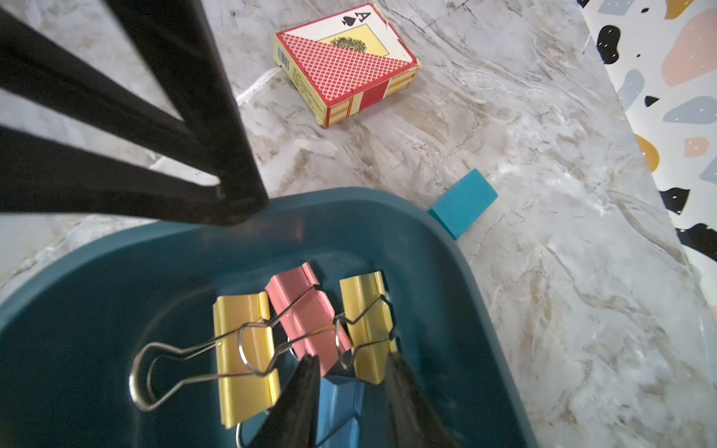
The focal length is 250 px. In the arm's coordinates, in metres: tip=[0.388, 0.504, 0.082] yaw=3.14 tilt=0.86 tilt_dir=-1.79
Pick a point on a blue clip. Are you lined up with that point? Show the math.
Blue clip: pixel (339, 403)
Spot straight below the gripper: (337, 355)
Offset right in the picture ≈ 0.001 m
Offset up in the picture ≈ -0.019 m
Picture right, in the arm's axes = (cos(yaw), sin(yaw)) = (cos(3.14), sin(3.14)) = (-1.000, 0.002)
Picture up, in the arm's axes = (-sin(yaw), cos(yaw)) = (-0.002, -1.000)
Move = offset right × picture right + offset up × picture up = 0.001 × (-1.000, 0.002) + (-0.019) × (-0.002, -1.000) = (-0.001, 0.019) m
Target = tip + move = (0.388, 0.504) + (-0.001, 0.019) = (0.387, 0.523) m
Length of the move = √((-0.001)² + 0.019²) = 0.019 m
Lined up (within 0.02 m)? 0.019 < 0.02, so yes
